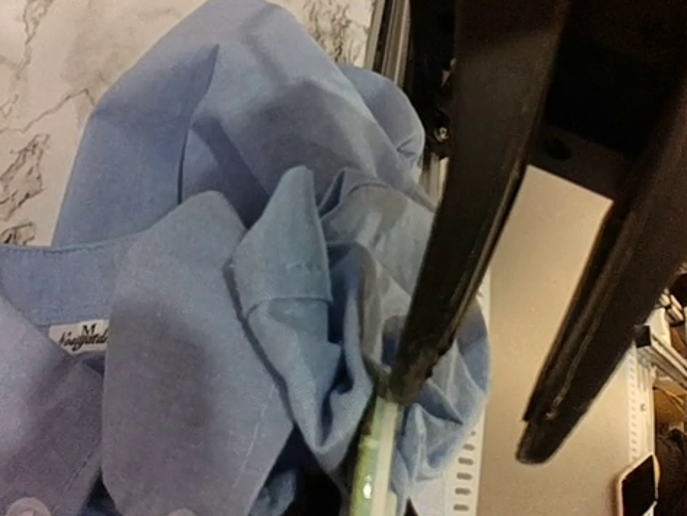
Tell me: the surface at (243,295) or the surface at (607,460), which is nearer the camera?
surface at (243,295)
How far away does the surface at (42,96) sit from the point where this was shot? (Unit: cm) Number only.
18.8
What's the distance to the surface at (663,207) from the camera position? (Unit: cm) Number only.
5.8
Estimate the real-world distance between the surface at (343,400) and the surface at (607,460). (Unit: cm) Number only.
53.2
Give the depth of the surface at (156,512) relative to the camera. (Unit: cm) Number only.
7.7
What's the depth to the surface at (529,369)? (Unit: cm) Number only.
40.1
